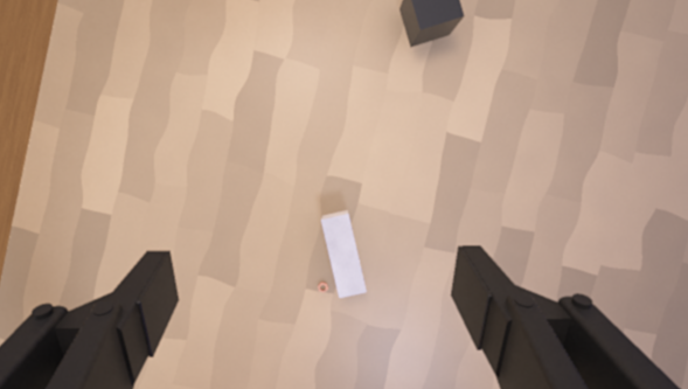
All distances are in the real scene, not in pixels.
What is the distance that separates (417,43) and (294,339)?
0.33 m

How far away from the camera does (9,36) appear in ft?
4.13

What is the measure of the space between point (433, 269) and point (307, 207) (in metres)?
0.15

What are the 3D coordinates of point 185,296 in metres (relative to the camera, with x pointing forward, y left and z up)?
(0.432, 0.172, -0.110)

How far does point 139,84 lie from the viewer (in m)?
0.42

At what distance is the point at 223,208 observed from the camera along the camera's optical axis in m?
0.43

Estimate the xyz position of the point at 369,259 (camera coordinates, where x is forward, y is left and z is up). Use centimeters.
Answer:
(43.2, -2.6, -6.9)

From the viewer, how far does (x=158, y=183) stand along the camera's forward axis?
1.394ft

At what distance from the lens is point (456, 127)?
1.396 ft

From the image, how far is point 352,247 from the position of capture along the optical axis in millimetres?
392

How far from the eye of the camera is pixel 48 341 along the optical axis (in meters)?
0.10

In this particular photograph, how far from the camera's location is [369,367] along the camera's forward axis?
1.438 feet
